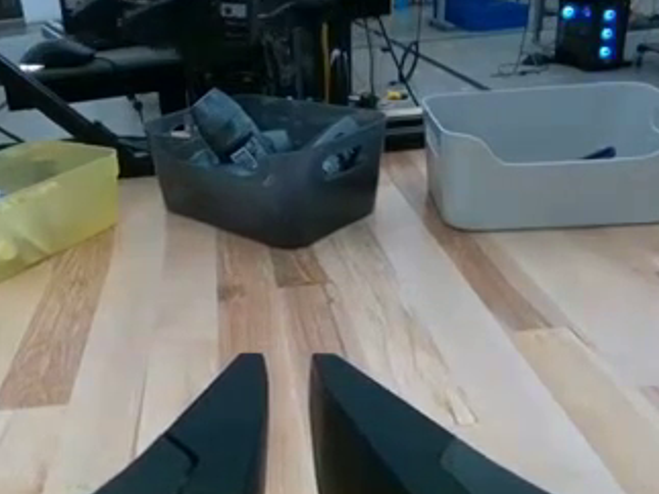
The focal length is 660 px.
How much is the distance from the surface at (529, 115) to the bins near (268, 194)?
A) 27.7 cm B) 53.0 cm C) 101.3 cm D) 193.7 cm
A) 27.7 cm

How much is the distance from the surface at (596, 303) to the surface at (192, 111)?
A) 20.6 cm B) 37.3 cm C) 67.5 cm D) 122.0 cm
B) 37.3 cm

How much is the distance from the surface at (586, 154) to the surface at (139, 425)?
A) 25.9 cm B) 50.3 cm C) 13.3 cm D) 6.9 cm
B) 50.3 cm

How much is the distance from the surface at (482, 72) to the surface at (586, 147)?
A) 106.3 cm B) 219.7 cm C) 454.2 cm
C) 454.2 cm

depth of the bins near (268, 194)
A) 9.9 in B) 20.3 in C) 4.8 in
B) 20.3 in

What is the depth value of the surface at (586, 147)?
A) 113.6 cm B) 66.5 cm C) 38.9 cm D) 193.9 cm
B) 66.5 cm

